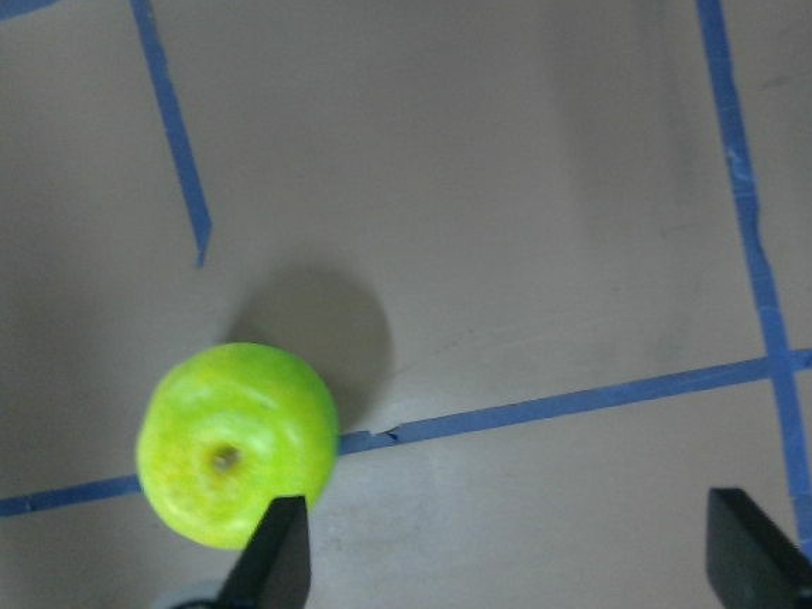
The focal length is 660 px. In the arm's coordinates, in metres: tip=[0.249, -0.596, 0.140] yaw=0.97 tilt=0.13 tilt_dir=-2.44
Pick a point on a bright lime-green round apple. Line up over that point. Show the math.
Bright lime-green round apple: pixel (240, 433)
Going straight down, the gripper lands at: (519, 370)
Gap right in the image: about -0.116 m
Gap up in the image: about -0.016 m
Image right, in the arm's axes = (cos(yaw), sin(yaw)) = (cos(0.97), sin(0.97)) = (0.565, 0.825)
Image up, in the arm's axes = (-sin(yaw), cos(yaw)) = (-0.825, 0.565)
Move = gap right * image right + gap up * image up = -0.116 * (0.565, 0.825) + (-0.016) * (-0.825, 0.565) = (-0.052, -0.105) m
New position = tip + move = (0.249, -0.596) + (-0.052, -0.105) = (0.197, -0.701) m
Length of the move = sqrt((-0.052)^2 + (-0.105)^2) = 0.117 m
Already lined up (within 0.02 m)? 0.117 >= 0.02, so no
